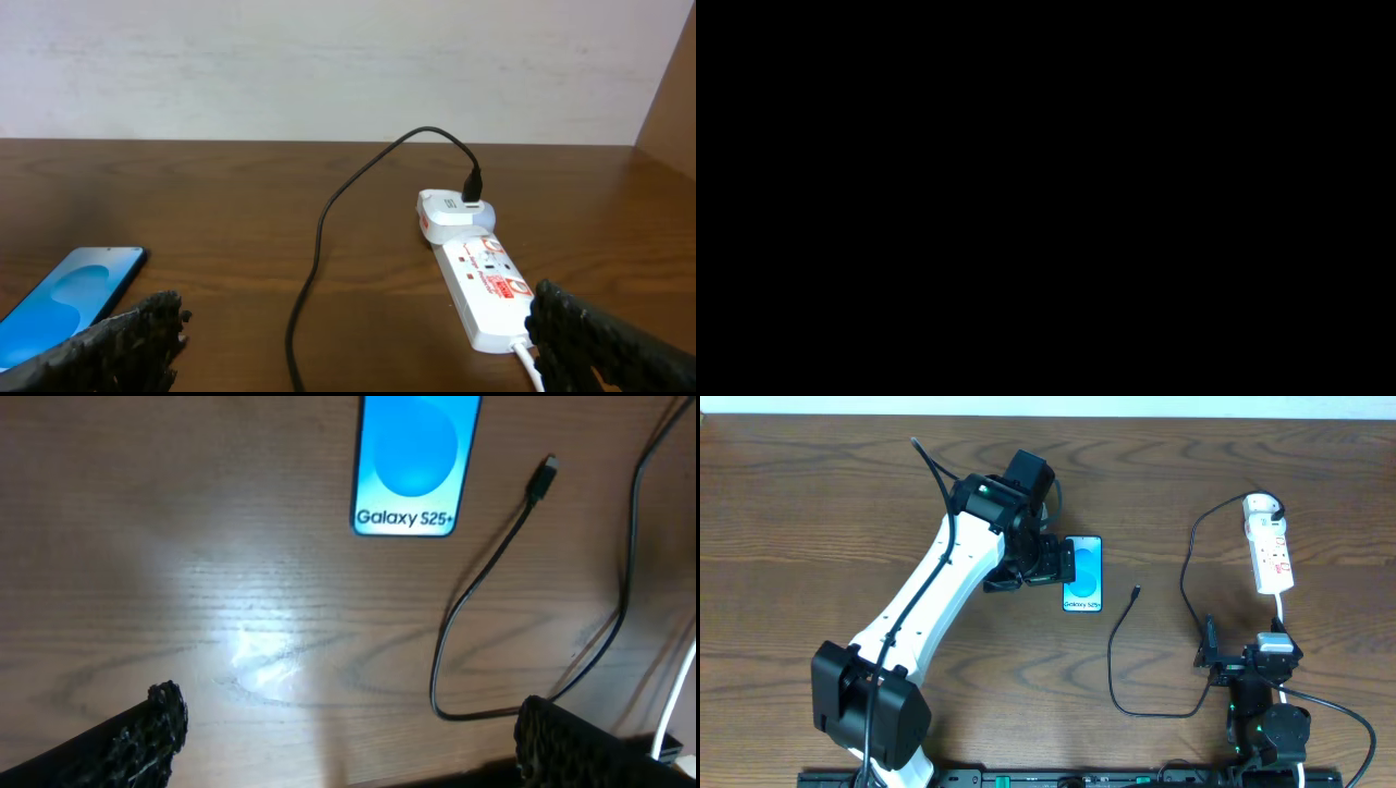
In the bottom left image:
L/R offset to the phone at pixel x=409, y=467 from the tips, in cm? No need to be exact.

4 cm right

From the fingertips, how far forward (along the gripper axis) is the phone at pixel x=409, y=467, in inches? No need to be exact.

Approximately 6 in

